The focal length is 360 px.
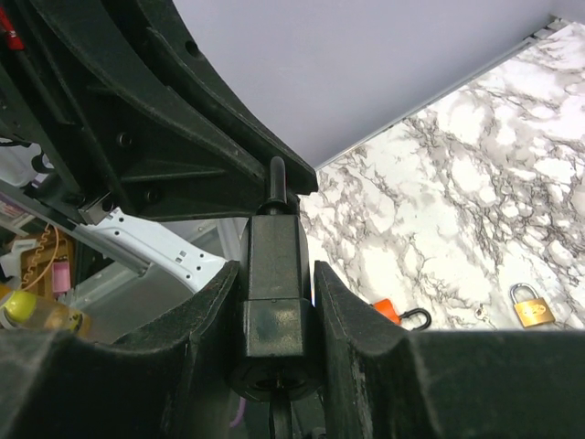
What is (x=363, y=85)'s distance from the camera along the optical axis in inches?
28.09

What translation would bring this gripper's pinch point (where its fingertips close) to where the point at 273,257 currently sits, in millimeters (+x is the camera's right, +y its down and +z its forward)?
(0, -9, -39)

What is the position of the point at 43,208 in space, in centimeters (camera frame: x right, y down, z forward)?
(-30.2, -1.6, 42.6)

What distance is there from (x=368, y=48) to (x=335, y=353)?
689 mm

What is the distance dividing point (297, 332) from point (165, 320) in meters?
0.034

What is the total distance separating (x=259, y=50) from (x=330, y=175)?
27.4 centimetres

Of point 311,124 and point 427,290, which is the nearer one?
point 427,290

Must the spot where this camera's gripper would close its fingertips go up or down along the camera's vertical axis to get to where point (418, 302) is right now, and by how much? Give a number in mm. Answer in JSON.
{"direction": "down", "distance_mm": 101}

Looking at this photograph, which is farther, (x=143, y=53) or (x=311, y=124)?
(x=311, y=124)

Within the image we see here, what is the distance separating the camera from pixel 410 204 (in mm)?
628

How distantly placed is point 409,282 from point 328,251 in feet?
0.513

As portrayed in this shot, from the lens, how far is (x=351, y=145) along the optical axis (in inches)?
31.67

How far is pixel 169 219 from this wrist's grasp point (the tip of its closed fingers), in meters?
0.062

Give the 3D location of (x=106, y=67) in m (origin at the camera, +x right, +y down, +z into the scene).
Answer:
(-0.065, -0.053, 0.123)

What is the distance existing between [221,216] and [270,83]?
542 mm

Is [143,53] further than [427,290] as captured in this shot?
No

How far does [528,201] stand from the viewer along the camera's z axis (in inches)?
21.29

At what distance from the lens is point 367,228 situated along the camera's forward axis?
2.096 feet

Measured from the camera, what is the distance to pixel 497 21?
0.710m

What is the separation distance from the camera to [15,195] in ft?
1.318

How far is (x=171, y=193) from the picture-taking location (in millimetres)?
173

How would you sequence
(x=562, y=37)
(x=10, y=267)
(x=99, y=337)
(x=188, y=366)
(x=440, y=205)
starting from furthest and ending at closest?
(x=10, y=267), (x=99, y=337), (x=562, y=37), (x=440, y=205), (x=188, y=366)

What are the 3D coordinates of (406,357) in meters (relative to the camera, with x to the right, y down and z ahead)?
(0.013, 0.015, 0.041)

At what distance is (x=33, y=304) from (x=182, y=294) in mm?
290

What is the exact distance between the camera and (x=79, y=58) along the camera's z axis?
11.9 centimetres

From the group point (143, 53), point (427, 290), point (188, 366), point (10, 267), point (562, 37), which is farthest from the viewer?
point (10, 267)

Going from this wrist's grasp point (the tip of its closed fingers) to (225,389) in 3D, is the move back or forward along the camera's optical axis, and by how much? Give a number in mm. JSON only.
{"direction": "back", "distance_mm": 40}
